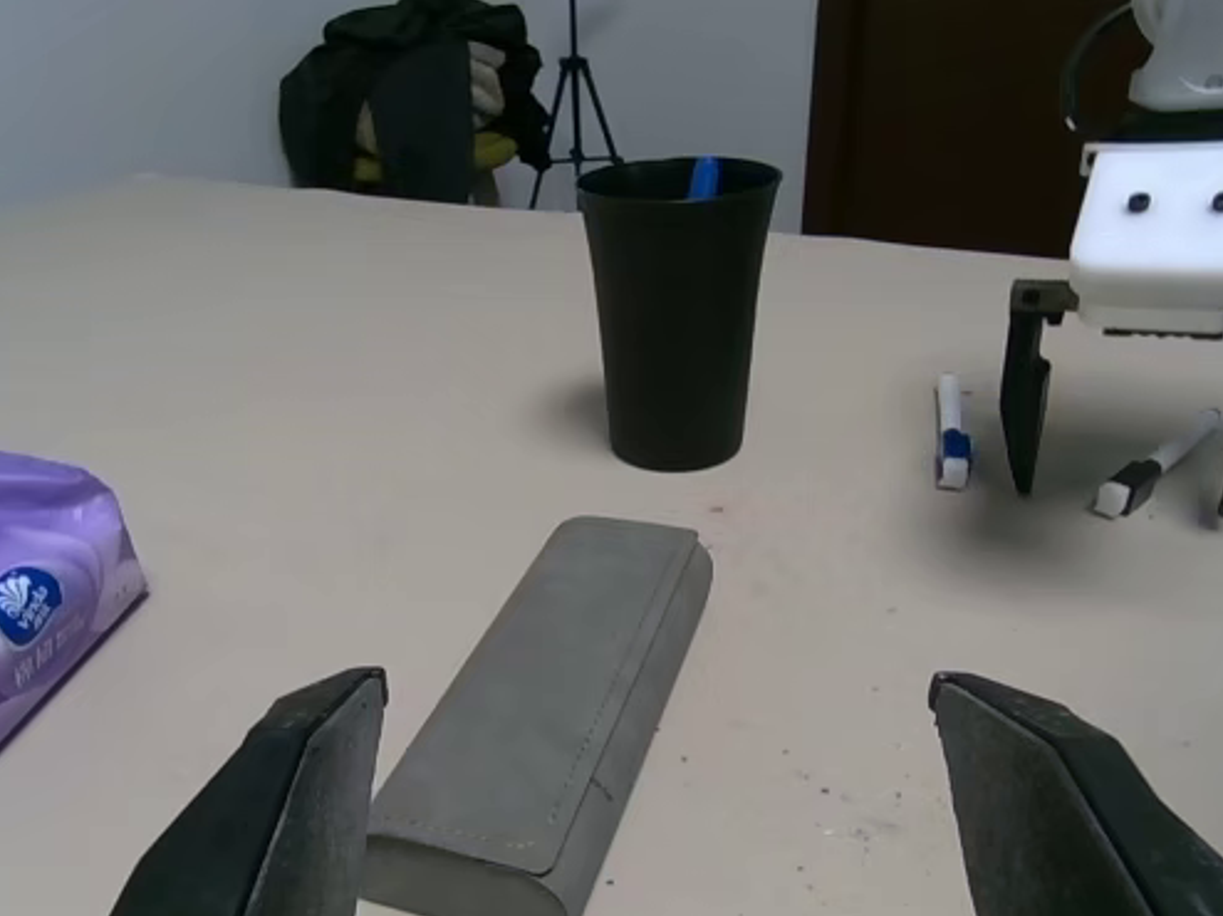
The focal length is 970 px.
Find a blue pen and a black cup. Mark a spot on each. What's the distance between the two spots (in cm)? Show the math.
Blue pen: at (704, 174), depth ~ 40.3 cm
Black cup: at (677, 266), depth ~ 36.1 cm
Difference across the image ~ 5.5 cm
Depth difference = 40.3 - 36.1 = 4.2 cm
Distance = sqrt(difference across the image**2 + depth difference**2) = sqrt(5.5**2 + 4.2**2) = 6.9 cm
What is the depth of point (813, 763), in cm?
26.7
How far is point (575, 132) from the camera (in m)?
2.218
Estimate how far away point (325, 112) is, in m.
1.602
